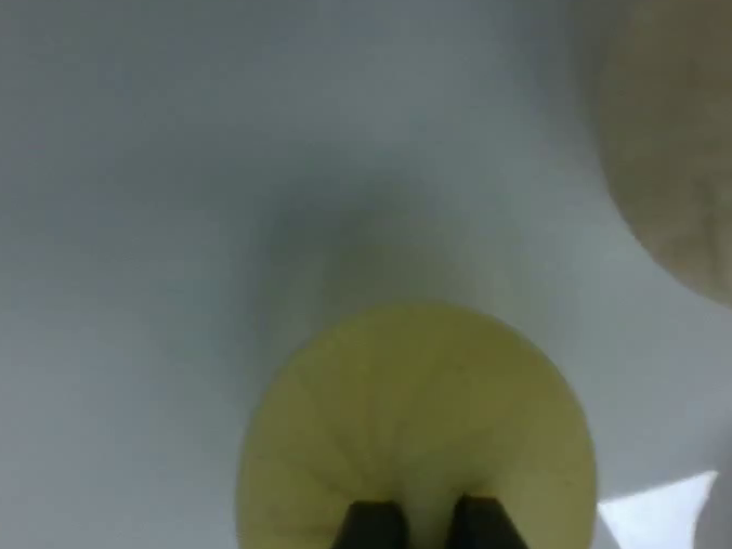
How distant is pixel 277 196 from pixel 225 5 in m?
0.029

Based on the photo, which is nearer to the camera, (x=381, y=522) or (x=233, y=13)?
(x=381, y=522)

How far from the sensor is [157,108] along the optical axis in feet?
0.493

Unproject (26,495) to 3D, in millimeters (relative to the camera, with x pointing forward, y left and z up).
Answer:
(164, 57, -37)

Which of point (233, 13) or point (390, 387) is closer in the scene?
point (390, 387)

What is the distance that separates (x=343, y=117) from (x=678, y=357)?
0.223ft

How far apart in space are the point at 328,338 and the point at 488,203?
0.122ft

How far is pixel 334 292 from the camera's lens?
15.7 cm

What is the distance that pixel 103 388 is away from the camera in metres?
0.160

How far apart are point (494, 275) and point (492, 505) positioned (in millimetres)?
53

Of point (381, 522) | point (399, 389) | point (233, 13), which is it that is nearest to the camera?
point (381, 522)

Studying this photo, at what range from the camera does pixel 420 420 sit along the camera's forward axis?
0.125m

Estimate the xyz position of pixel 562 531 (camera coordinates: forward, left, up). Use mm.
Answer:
(125, -25, -33)

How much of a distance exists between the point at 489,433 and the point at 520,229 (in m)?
0.044

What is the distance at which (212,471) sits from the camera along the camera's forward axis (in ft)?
0.539

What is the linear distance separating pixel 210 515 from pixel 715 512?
0.087 m

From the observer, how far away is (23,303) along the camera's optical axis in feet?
0.513

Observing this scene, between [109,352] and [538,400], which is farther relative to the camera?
[109,352]

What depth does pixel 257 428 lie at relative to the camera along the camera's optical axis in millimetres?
138

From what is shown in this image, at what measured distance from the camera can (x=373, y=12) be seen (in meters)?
0.148

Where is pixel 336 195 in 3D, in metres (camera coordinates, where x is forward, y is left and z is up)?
(0.154, 0.005, 0.012)

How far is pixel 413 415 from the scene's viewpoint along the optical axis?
12.5cm

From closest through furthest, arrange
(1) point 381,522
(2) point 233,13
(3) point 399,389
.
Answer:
(1) point 381,522
(3) point 399,389
(2) point 233,13
